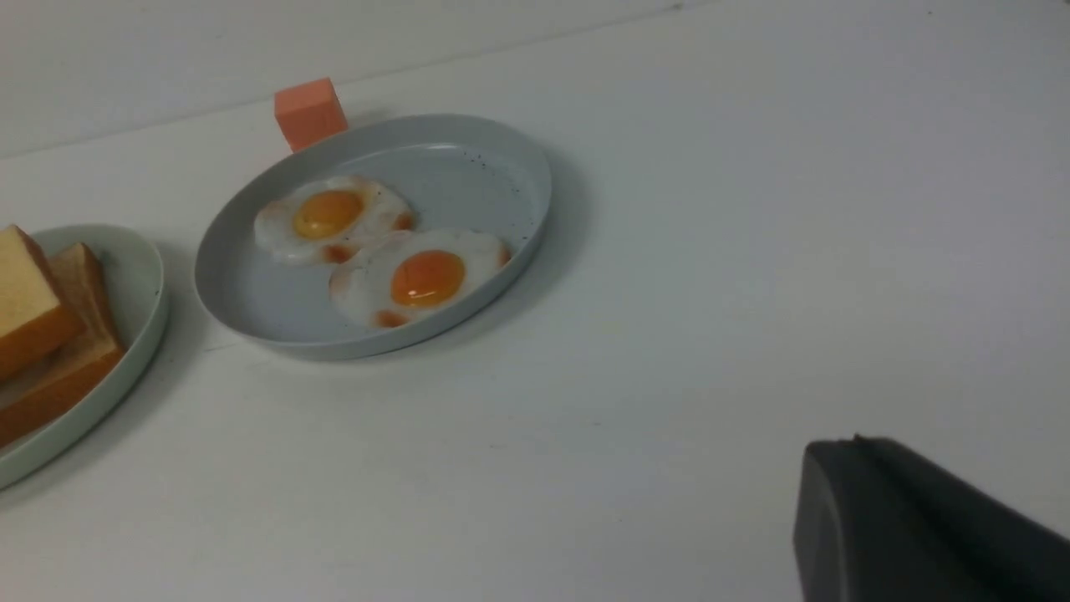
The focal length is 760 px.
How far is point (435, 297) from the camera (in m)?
0.35
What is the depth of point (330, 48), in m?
0.54
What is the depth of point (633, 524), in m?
0.26
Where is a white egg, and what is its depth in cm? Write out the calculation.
Position in the image: (313, 228)
Opposite edges: (268, 252), (389, 189)
Size in pixels = sqrt((389 - 268)^2 + (252 - 189)^2) = 136 px
Physical size ≈ 7.3 cm
Depth = focal length * physical size / size in pixels = 760 * 7.3 / 136 = 40.8 cm
